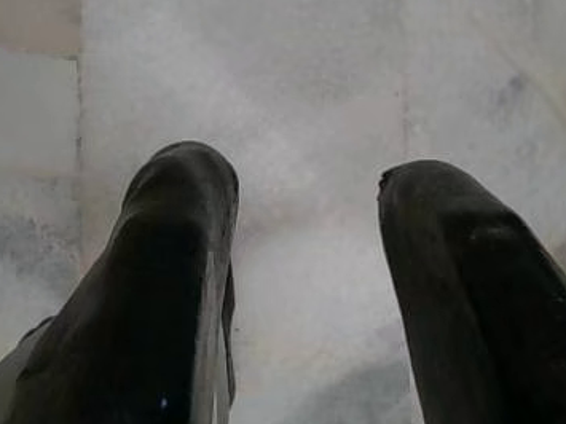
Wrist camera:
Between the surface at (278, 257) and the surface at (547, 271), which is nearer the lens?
surface at (547, 271)

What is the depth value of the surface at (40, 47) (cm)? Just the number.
58.0

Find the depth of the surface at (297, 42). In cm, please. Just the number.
61.1

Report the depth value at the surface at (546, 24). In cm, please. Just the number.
63.2

